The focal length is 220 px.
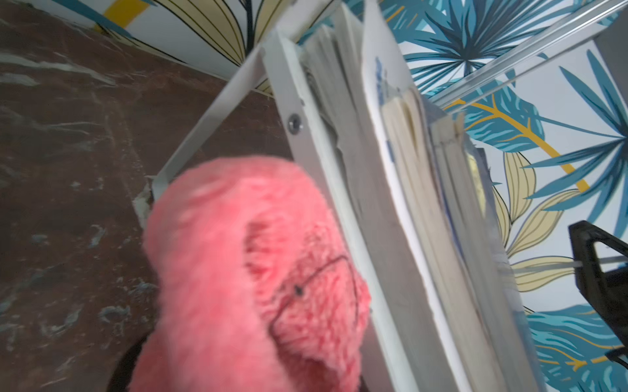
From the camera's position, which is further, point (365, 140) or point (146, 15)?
point (146, 15)

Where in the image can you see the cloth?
(237, 271)

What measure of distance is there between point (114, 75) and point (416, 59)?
0.497 metres

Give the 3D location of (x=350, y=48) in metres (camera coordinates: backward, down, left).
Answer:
(-0.079, -0.049, -0.013)

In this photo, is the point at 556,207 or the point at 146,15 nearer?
the point at 146,15

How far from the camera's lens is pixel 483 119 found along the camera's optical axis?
0.601 metres

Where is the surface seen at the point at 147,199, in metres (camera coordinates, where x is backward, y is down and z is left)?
(-0.188, 0.003, 0.142)

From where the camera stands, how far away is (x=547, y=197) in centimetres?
53.1

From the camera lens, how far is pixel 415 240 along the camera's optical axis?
0.250 feet

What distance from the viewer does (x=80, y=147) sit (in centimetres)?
16.7

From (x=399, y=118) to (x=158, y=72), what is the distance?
26.0cm

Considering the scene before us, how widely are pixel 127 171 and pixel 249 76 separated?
0.504 feet

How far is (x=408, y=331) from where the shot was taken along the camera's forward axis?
8.4 cm

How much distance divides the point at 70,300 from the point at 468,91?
2.697ft

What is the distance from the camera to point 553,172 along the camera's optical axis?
522 mm

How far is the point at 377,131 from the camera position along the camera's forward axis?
0.077m

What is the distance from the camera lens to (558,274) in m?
0.525

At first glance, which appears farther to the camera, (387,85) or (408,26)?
(408,26)
